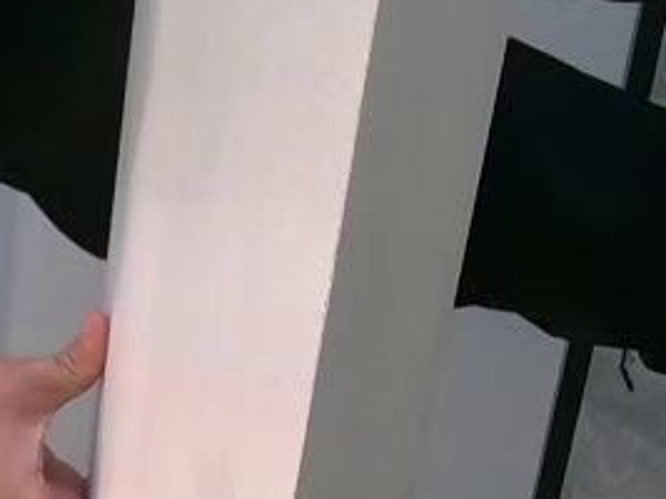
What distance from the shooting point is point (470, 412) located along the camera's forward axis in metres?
1.611

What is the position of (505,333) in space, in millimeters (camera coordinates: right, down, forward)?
(273, 137, 1604)

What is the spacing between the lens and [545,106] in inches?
25.57

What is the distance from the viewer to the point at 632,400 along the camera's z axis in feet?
4.837

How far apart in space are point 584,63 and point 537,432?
589 mm

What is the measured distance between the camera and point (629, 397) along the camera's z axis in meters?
1.475

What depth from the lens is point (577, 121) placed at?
0.654 meters

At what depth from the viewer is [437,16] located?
0.358ft

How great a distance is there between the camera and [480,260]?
2.137 feet

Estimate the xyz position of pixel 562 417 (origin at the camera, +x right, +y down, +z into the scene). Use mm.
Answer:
(373, 278, 1630)

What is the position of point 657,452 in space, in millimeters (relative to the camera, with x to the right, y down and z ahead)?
(450, 286, 1396)

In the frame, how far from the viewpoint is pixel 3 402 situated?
43.8cm

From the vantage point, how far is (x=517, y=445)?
5.392ft
